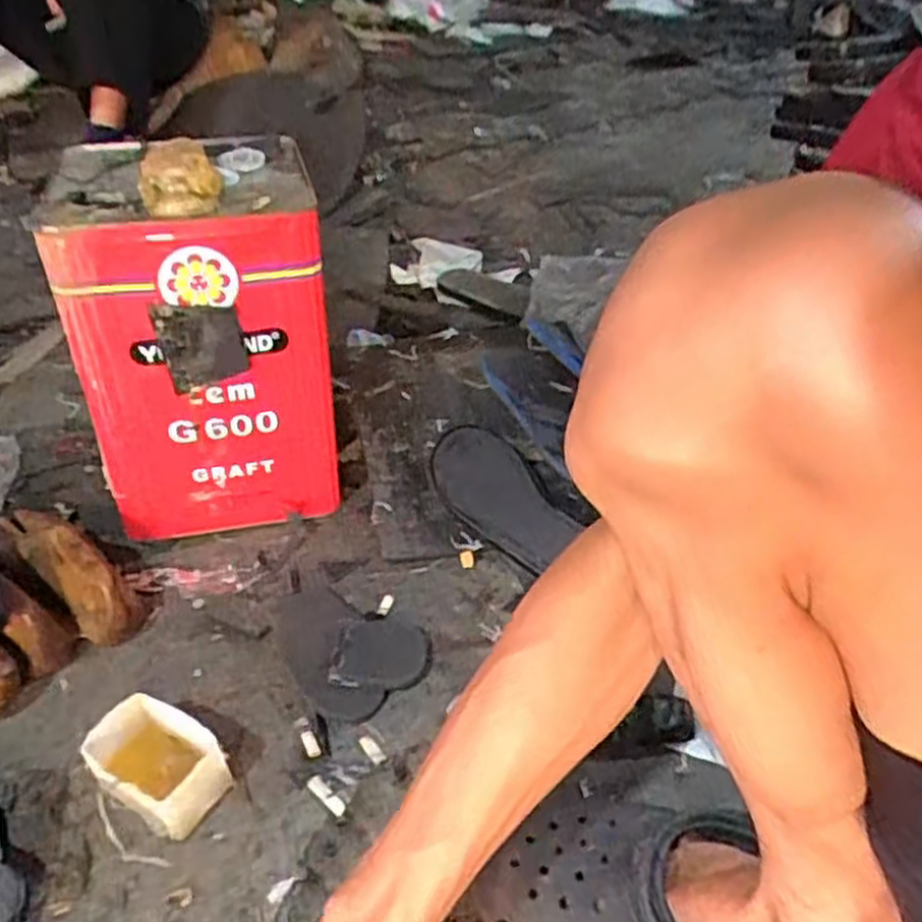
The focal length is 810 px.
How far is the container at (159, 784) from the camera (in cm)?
63.9
